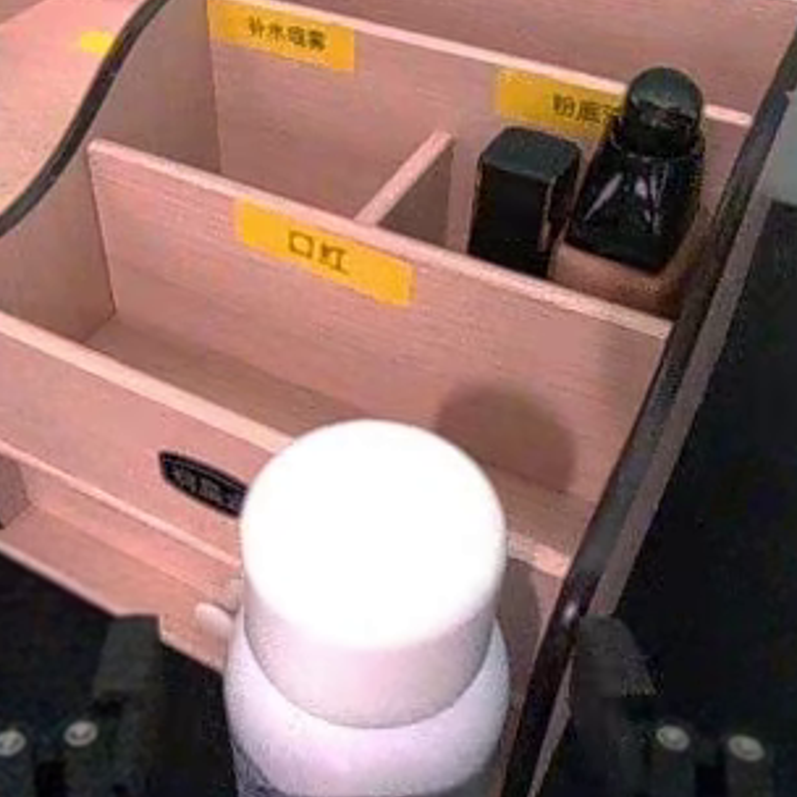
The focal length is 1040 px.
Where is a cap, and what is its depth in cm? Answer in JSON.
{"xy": [370, 528], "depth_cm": 13.2}
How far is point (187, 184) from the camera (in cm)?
26.5
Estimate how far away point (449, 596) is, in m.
0.126
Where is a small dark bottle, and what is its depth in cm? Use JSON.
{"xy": [633, 213], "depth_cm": 22.8}
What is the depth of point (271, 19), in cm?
29.7
